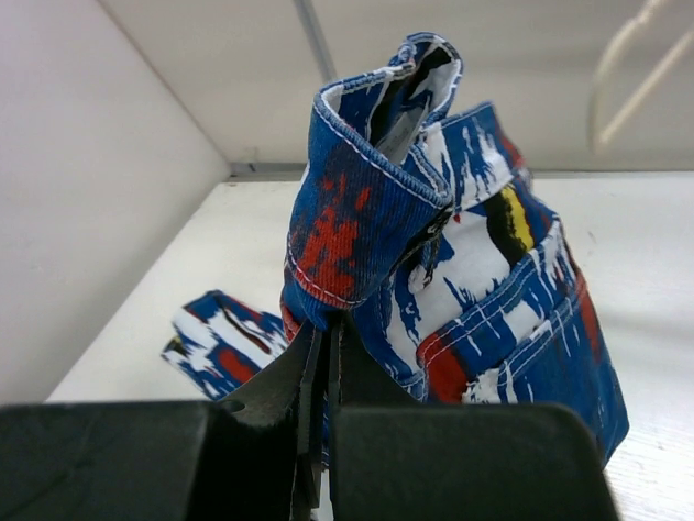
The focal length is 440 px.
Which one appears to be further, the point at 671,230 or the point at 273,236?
the point at 273,236

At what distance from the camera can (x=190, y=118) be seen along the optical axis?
101.2 cm

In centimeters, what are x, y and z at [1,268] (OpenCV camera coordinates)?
(-61.5, 1.5, 76.5)

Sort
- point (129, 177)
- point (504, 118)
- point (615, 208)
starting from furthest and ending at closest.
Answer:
point (129, 177) → point (504, 118) → point (615, 208)

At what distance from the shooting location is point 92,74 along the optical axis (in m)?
0.829

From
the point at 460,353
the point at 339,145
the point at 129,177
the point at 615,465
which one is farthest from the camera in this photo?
the point at 129,177

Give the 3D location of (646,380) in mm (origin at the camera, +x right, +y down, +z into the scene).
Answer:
(311, 125, 446)

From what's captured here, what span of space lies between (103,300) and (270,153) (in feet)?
1.612

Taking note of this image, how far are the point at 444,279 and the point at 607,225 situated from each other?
0.520 meters

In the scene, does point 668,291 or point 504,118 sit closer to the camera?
point 668,291

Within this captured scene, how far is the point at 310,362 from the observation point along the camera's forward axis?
0.097 meters

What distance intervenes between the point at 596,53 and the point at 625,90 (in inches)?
2.68

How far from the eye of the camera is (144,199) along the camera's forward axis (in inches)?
37.58

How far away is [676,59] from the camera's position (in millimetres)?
532

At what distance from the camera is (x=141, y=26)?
0.888 m

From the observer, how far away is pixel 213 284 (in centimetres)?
81.0

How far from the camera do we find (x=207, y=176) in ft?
3.520

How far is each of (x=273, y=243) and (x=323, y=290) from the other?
711mm

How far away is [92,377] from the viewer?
76.9cm

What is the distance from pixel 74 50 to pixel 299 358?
0.950 m

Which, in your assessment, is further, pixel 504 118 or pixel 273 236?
pixel 273 236

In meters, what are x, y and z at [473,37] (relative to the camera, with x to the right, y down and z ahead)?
(0.182, -0.320, 0.622)

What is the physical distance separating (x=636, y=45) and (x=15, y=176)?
38.60 inches
